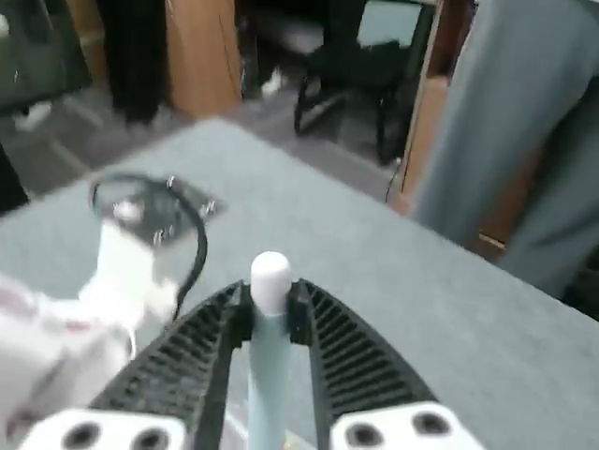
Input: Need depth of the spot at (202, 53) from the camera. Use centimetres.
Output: The camera is 194.9 cm from the spot at (202, 53).
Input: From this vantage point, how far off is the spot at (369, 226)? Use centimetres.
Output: It's roughly 55.1 cm from the lens.
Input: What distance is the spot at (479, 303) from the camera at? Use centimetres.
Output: The camera is 46.7 cm from the spot at (479, 303).
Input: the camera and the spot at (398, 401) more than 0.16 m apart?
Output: no
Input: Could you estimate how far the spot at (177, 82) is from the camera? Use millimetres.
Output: Its depth is about 2082 mm.
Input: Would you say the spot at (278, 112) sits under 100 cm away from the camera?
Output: no
